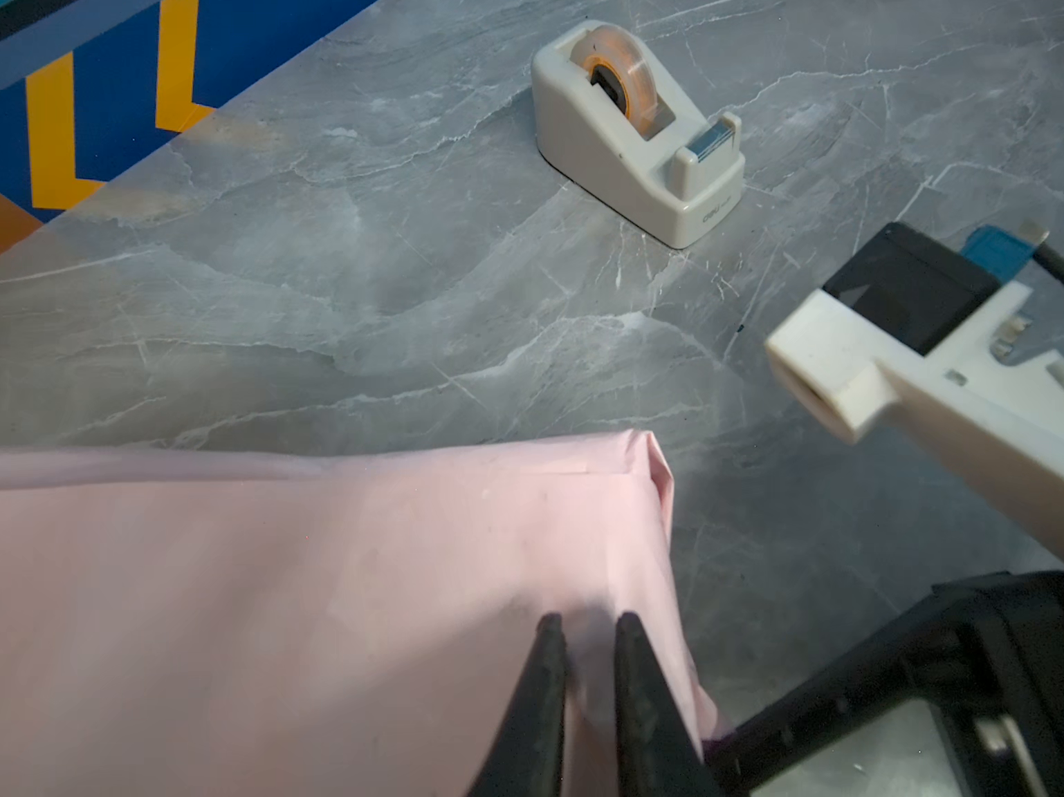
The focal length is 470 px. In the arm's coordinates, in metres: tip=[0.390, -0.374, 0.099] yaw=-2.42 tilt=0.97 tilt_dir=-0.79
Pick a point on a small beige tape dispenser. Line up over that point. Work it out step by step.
Small beige tape dispenser: at (625, 133)
Going straight down, the gripper lands at: (588, 645)
Offset right in the image ≈ 0.015 m
Offset up in the image ≈ 0.203 m
Image right, in the arm's axes = (cos(yaw), sin(yaw)) = (cos(-2.42), sin(-2.42)) = (-0.751, -0.661)
Image up, in the arm's axes = (-sin(yaw), cos(yaw)) = (0.661, -0.751)
Move = offset right × image right + offset up × image up = 0.015 × (-0.751, -0.661) + 0.203 × (0.661, -0.751) = (0.123, -0.162) m
Target = tip + move = (0.390, -0.374) + (0.123, -0.162) = (0.513, -0.536) m
Length of the move = √(0.123² + (-0.162)²) = 0.203 m
Lined up before the move (within 0.02 m)? 0.203 ≥ 0.02, so no
